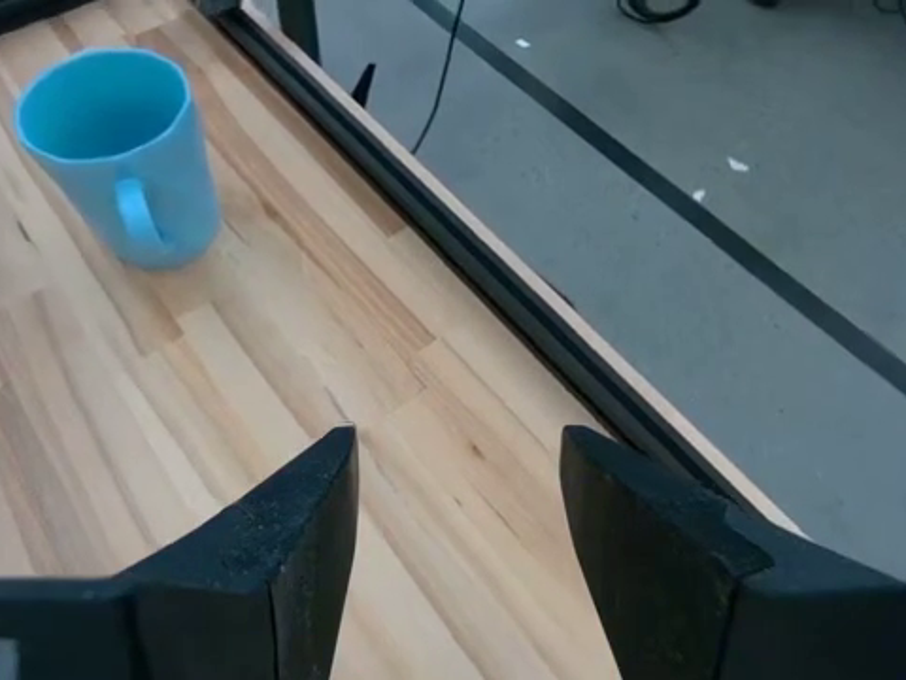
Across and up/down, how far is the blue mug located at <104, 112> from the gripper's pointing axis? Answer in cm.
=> left by 19.2 cm; up by 5.7 cm
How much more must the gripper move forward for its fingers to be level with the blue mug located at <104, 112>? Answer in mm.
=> about 285 mm
